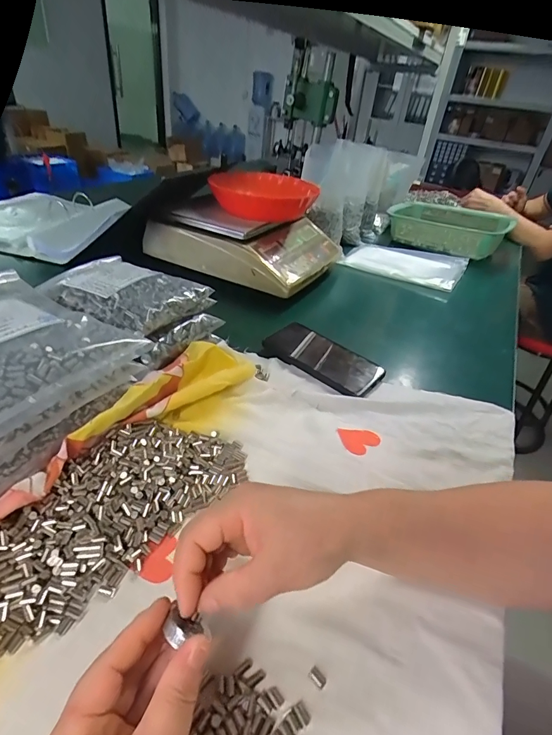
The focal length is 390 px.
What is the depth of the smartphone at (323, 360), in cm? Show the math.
Edges: (270, 334), (376, 385)
Physical size across the line of sight ≈ 16.1 cm
Apparent size = √((376 − 270)² + (385 − 334)²) = 118 px
Distance = focal length × physical size ÷ apparent size = 390 × 16.1 ÷ 118 = 53.2 cm
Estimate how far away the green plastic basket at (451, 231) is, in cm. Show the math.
Edges: (388, 211), (510, 233)
Physical size across the line of sight ≈ 32.8 cm
Apparent size = √((510 − 388)² + (233 − 211)²) = 124 px
Distance = focal length × physical size ÷ apparent size = 390 × 32.8 ÷ 124 = 103.2 cm
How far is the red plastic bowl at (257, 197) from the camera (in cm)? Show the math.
Edges: (207, 184), (318, 196)
Physical size across the line of sight ≈ 22.1 cm
Apparent size = √((318 − 207)² + (196 − 184)²) = 112 px
Distance = focal length × physical size ÷ apparent size = 390 × 22.1 ÷ 112 = 77.0 cm
